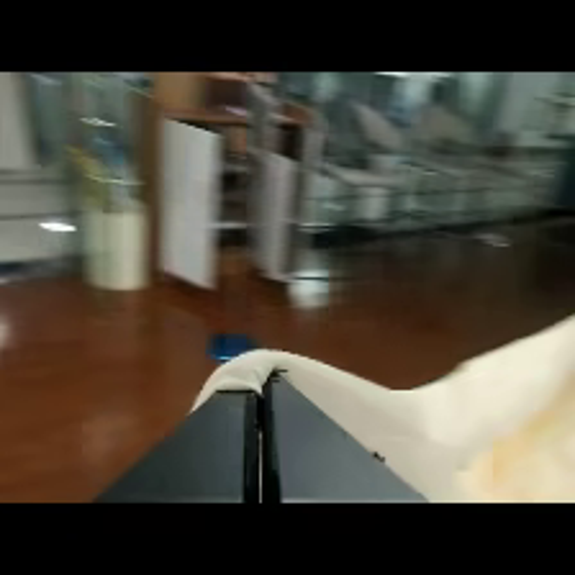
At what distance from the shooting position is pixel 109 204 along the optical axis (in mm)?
1591
